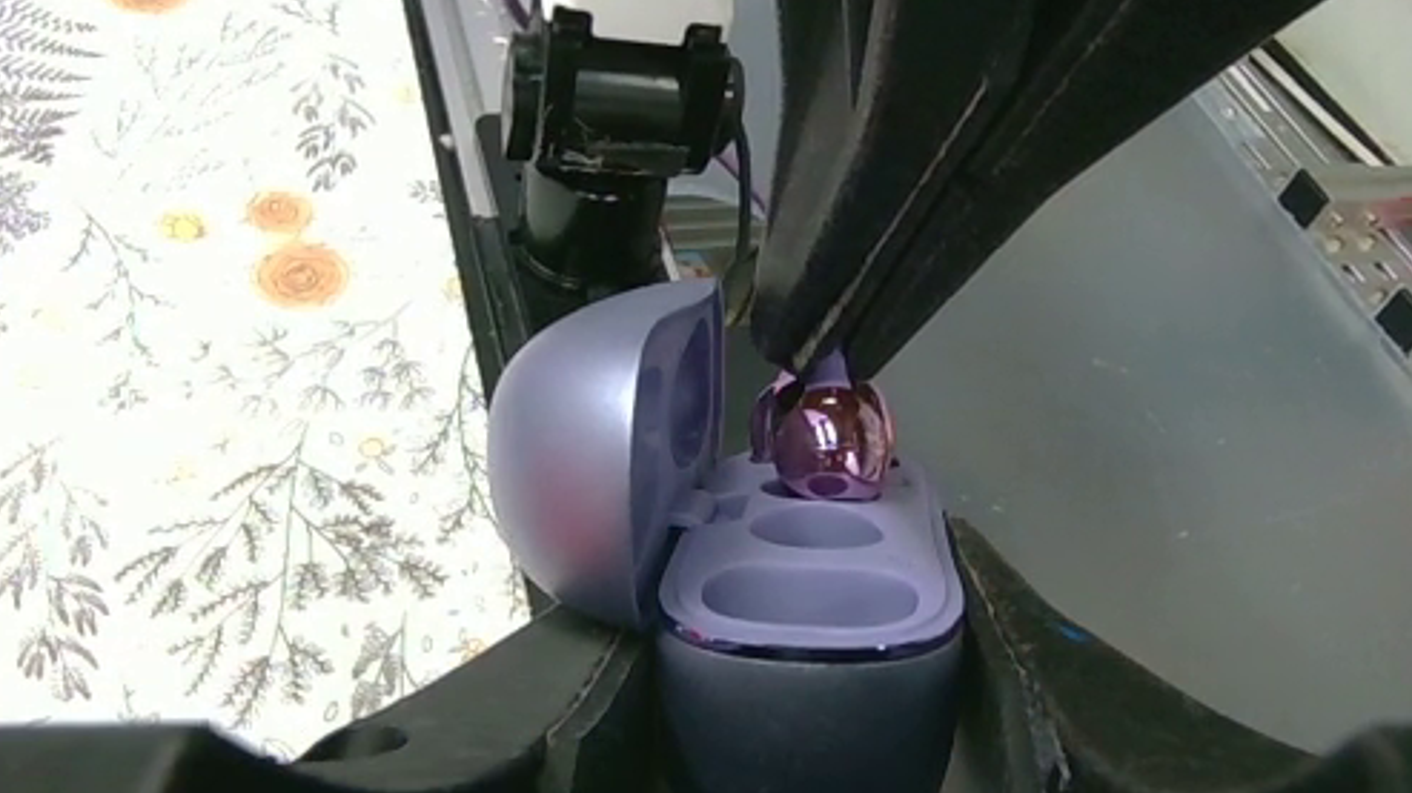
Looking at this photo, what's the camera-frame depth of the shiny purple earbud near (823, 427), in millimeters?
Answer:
Approximately 124 mm.
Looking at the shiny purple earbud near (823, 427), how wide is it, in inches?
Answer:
About 0.6 in across.
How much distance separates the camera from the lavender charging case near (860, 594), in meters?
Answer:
Roughly 0.101 m from the viewpoint.
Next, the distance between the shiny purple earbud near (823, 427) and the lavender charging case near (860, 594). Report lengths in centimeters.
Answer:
It comes to 2.7 cm.
